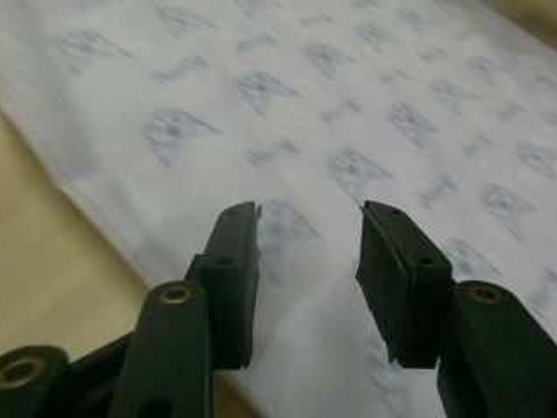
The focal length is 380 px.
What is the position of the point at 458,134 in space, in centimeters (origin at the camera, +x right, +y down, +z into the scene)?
(10.5, -4.3, 22.1)

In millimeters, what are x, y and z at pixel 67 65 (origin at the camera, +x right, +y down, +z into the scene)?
(-89, -60, 157)

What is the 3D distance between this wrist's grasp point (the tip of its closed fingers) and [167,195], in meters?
0.05

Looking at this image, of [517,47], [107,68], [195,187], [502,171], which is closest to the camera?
[195,187]

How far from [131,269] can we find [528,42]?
0.38 meters

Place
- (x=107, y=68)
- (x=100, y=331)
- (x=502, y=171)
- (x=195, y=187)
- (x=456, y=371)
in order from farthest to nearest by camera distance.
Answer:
(x=502, y=171) → (x=107, y=68) → (x=195, y=187) → (x=100, y=331) → (x=456, y=371)

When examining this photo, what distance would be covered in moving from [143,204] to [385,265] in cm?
7.6

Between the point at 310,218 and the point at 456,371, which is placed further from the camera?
the point at 310,218

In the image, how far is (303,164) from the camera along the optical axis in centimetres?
16.9

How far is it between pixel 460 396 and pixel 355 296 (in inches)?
2.28

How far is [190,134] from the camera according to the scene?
15.5cm

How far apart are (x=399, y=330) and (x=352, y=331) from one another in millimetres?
38

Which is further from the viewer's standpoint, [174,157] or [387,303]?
[174,157]

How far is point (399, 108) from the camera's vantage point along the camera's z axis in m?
0.22

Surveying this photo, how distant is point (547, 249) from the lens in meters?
0.19

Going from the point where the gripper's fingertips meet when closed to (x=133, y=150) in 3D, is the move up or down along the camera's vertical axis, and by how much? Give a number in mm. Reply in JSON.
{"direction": "up", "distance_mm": 28}

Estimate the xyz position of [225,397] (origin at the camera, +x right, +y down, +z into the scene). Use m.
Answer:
(-0.013, 0.047, 0.093)

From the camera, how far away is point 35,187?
0.421 ft

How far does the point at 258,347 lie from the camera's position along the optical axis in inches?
3.88

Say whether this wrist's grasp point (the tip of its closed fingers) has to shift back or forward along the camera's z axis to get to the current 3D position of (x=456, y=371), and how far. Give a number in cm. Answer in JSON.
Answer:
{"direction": "back", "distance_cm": 4.6}

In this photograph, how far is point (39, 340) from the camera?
0.11 m

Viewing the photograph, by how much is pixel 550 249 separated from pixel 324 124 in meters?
0.13

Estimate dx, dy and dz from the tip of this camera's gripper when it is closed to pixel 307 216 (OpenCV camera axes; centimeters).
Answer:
(0.3, -0.4, 3.5)

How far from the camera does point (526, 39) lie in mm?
328

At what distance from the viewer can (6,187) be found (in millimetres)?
126

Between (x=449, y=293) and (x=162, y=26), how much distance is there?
0.610 ft

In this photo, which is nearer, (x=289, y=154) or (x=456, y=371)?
(x=456, y=371)
